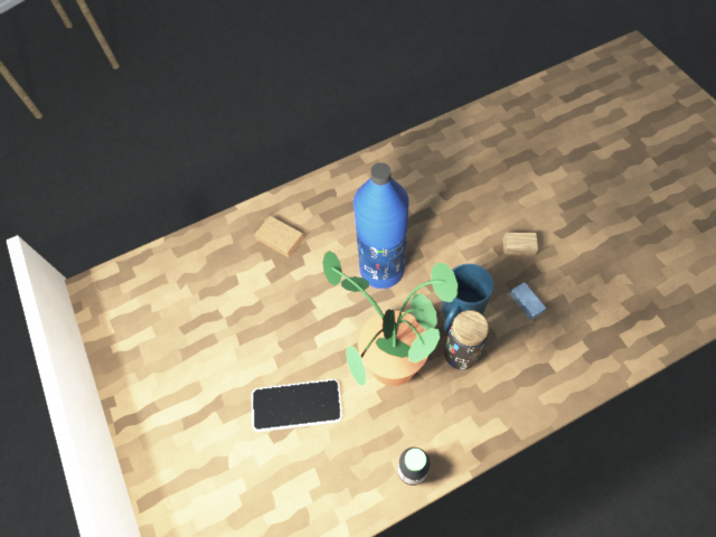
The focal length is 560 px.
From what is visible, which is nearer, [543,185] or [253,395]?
[253,395]

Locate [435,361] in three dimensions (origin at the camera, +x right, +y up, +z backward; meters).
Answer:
(0.139, -0.168, -1.010)

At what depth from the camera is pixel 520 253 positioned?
109.5 centimetres

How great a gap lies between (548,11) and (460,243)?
1.834 metres

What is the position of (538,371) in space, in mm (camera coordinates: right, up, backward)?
(319, -183, -994)

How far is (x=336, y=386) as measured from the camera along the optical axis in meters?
0.989

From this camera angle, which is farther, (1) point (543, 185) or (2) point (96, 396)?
(1) point (543, 185)

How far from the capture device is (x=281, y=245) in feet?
3.641

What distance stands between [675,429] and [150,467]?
145.0 cm

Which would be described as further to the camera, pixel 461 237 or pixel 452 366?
pixel 461 237

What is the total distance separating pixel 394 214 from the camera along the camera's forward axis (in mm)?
870

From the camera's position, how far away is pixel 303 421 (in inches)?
37.95

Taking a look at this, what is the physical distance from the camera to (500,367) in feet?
3.282

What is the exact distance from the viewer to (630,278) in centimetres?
106.9

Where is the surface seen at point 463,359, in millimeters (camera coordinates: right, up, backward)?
(177, -153, -945)

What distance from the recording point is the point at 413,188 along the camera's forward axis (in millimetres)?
1186

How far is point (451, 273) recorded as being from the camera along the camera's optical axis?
2.266 ft

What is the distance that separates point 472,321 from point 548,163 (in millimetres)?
489

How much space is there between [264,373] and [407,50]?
1.812 m

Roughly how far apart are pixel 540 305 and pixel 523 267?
0.306 feet

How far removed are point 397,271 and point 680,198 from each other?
2.004 feet
